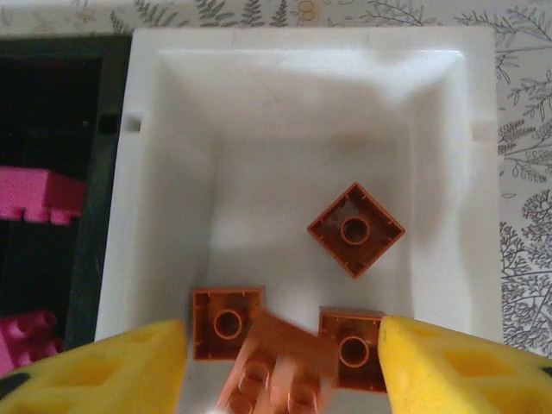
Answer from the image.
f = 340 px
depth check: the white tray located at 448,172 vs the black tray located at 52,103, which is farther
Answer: black tray
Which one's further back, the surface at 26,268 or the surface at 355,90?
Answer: surface at 26,268
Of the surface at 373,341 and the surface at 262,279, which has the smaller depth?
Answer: surface at 373,341
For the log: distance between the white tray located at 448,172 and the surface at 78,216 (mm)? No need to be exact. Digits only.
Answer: 190
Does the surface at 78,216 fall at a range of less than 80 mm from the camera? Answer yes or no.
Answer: no
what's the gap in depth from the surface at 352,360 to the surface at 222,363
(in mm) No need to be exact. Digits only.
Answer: 28
